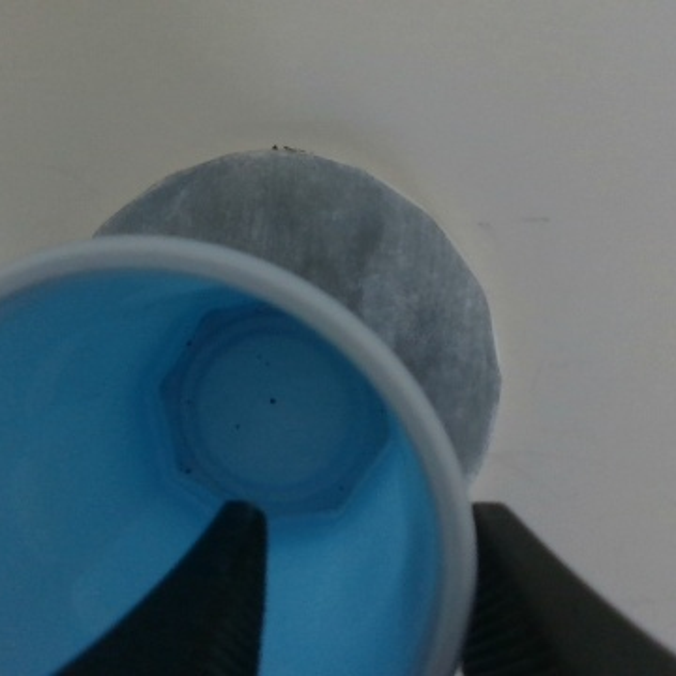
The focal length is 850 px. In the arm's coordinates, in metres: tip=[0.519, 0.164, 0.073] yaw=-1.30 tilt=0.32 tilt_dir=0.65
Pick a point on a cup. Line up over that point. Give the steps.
Cup: pixel (147, 384)
Where the gripper would land: (370, 513)
Gap right in the picture ≈ -0.040 m
Gap up in the picture ≈ 0.023 m
Picture right, in the arm's axes = (cos(yaw), sin(yaw)) = (cos(-1.30), sin(-1.30)) = (0.267, -0.964)
Picture up, in the arm's axes = (-sin(yaw), cos(yaw)) = (0.964, 0.267)
Move = gap right × picture right + gap up × picture up = -0.040 × (0.267, -0.964) + 0.023 × (0.964, 0.267) = (0.011, 0.045) m
New position = tip + move = (0.519, 0.164) + (0.011, 0.045) = (0.530, 0.209) m
Length of the move = √(0.011² + 0.045²) = 0.046 m
Lined up before moving (within 0.02 m)? 0.046 ≥ 0.02, so no
